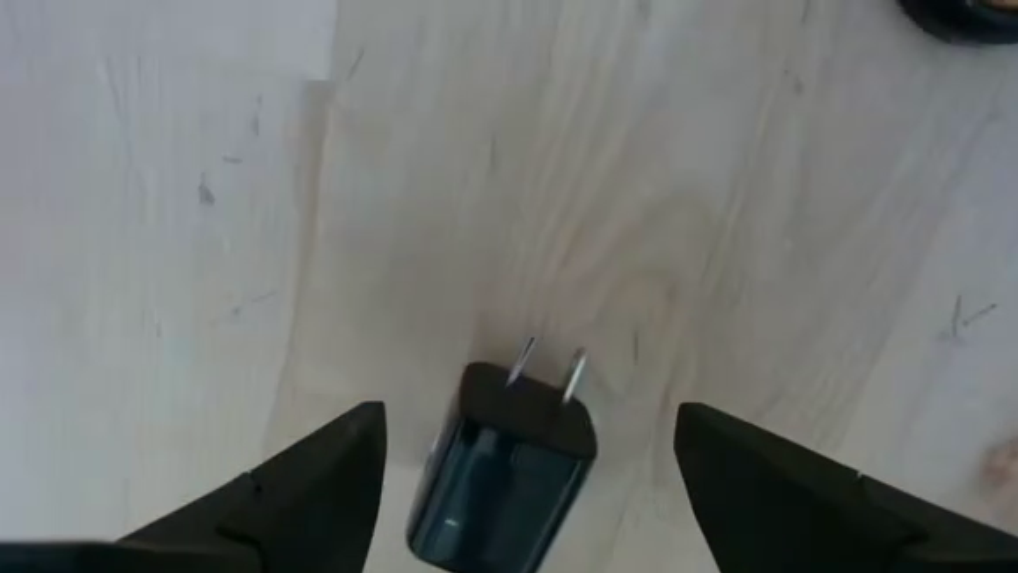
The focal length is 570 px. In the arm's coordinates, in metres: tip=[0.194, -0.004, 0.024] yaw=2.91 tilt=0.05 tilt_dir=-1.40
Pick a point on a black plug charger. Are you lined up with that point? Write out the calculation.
Black plug charger: at (503, 478)
Going straight down, the gripper lands at: (526, 394)
Offset right in the picture ≈ -0.005 m
Offset up in the picture ≈ -0.014 m
Picture right, in the arm's axes = (cos(yaw), sin(yaw)) = (cos(2.91), sin(2.91)) = (-0.973, 0.230)
Picture up, in the arm's axes = (-sin(yaw), cos(yaw)) = (-0.230, -0.973)
Move = offset right · picture right + offset up · picture up = -0.005 · (-0.973, 0.230) + (-0.014) · (-0.230, -0.973) = (0.008, 0.012) m
Goal = tip + move = (0.194, -0.004) + (0.008, 0.012) = (0.202, 0.008) m
Length of the move = √(0.008² + 0.012²) = 0.014 m
Lined up (within 0.02 m)? 0.014 < 0.02, so yes
